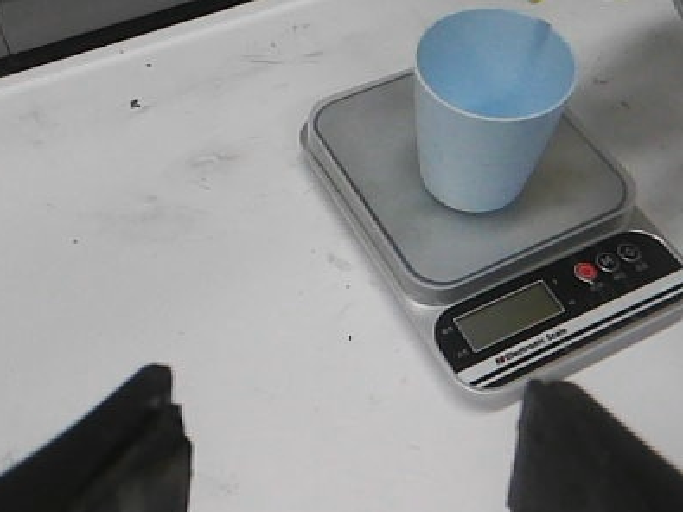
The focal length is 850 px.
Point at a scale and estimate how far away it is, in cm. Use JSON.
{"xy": [543, 284], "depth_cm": 43.6}
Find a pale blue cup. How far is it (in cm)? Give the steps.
Location: (493, 68)
Endpoints: (495, 9), (495, 210)
Apparent span = 210 - 9 = 201 px
Actual span ≈ 9.9 cm
Depth = focal length · actual span / apparent span = 850 · 9.9 / 201 = 41.9 cm
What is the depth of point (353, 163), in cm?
46.2
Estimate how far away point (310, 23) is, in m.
0.589
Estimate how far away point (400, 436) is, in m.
0.408
